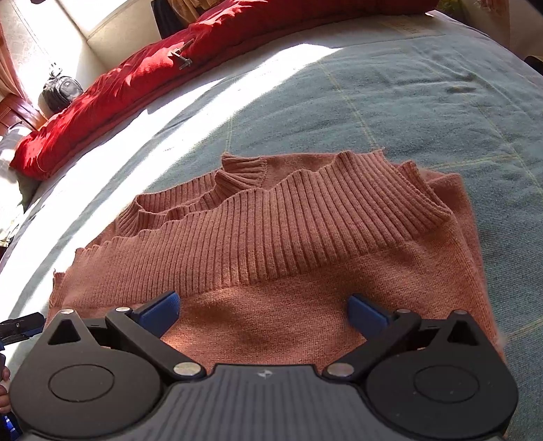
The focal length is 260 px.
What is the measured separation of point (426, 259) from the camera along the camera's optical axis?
13.4cm

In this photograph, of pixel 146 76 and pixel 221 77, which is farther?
pixel 146 76

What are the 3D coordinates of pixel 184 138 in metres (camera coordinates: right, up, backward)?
(-0.137, 0.132, -0.385)

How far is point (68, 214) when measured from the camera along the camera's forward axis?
0.450 meters

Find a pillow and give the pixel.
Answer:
(5, 190)

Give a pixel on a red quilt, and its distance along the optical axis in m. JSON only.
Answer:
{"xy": [169, 64], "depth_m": 0.586}

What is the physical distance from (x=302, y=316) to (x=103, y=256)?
23.9cm

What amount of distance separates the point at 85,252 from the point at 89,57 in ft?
8.408

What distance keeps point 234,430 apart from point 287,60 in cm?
51.1

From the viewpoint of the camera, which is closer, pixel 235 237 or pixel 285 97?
pixel 235 237

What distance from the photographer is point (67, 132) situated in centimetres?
70.8

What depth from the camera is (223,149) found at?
31.4 cm

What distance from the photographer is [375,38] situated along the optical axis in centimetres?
39.2

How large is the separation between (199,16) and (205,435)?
1847mm

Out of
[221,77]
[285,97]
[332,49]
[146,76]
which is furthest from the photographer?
[146,76]

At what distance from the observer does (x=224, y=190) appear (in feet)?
0.776

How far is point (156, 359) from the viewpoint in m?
0.053

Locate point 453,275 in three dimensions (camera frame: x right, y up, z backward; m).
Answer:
(0.107, -0.030, -0.122)

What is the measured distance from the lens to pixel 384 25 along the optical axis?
0.430 metres
